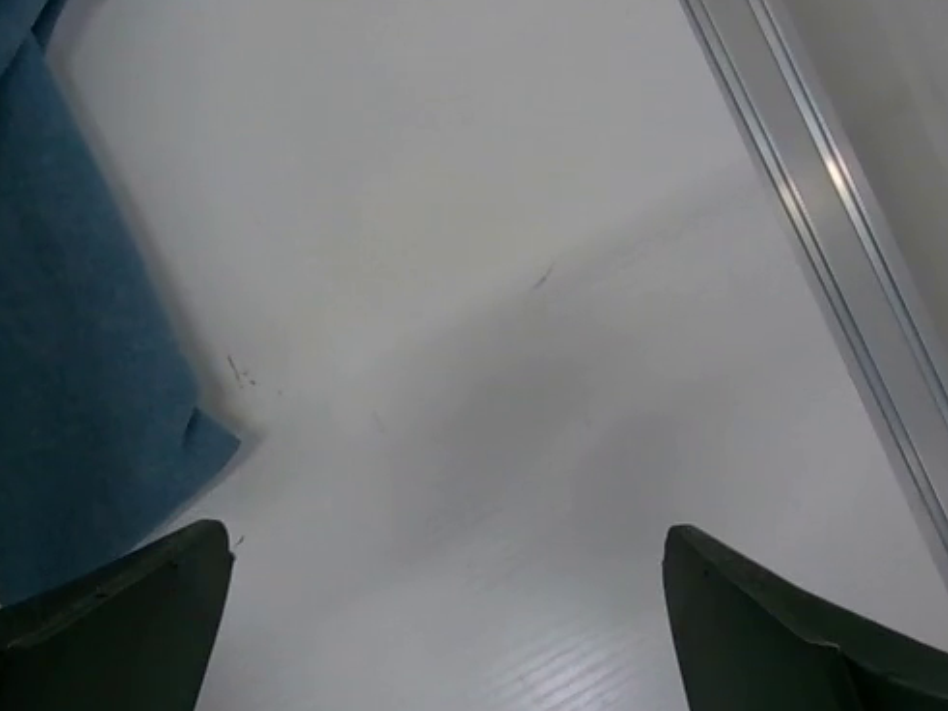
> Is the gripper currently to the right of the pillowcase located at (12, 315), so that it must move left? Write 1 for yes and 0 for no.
1
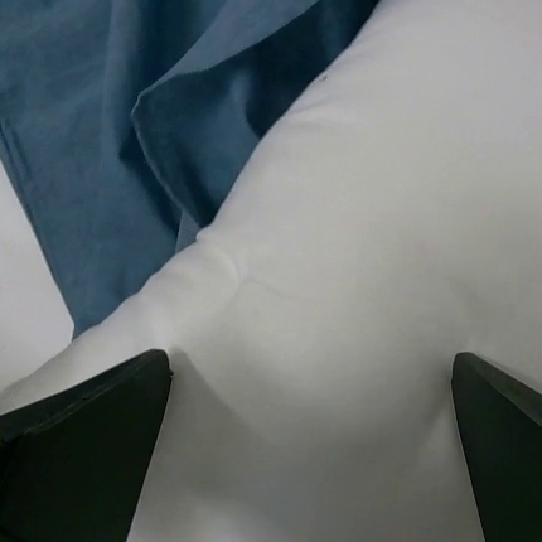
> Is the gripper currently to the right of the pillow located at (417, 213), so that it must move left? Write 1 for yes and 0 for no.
0
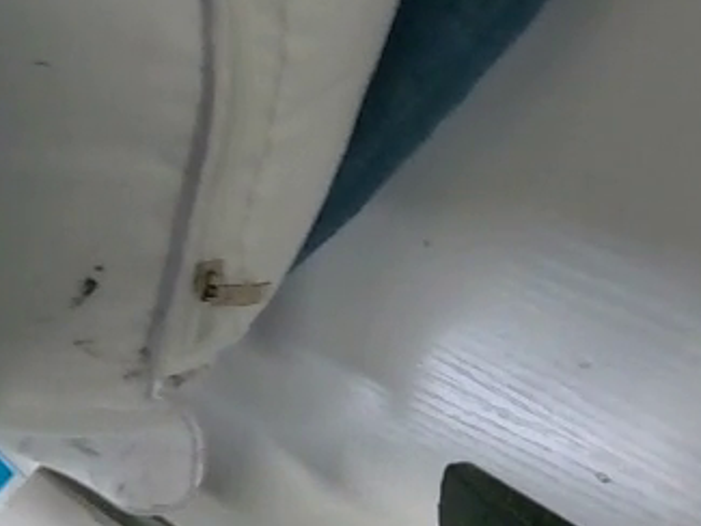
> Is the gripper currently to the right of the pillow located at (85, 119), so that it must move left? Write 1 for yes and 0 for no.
1
